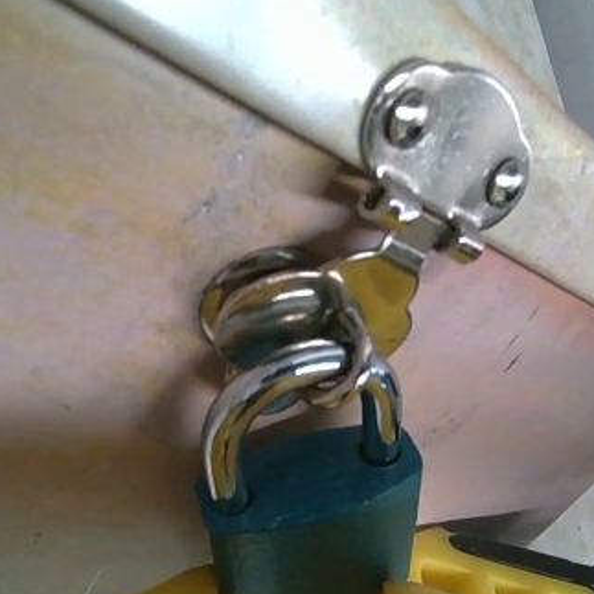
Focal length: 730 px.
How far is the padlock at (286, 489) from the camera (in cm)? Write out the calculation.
Real size ≈ 2.4 cm
Endpoints: (202, 510), (420, 457)
Apparent size = √((420 - 202)² + (510 - 457)²) = 224 px
Depth = focal length × real size / apparent size = 730 × 2.4 / 224 = 7.8 cm
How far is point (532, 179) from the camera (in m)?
0.071
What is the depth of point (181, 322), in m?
0.065
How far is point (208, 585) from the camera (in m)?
0.086
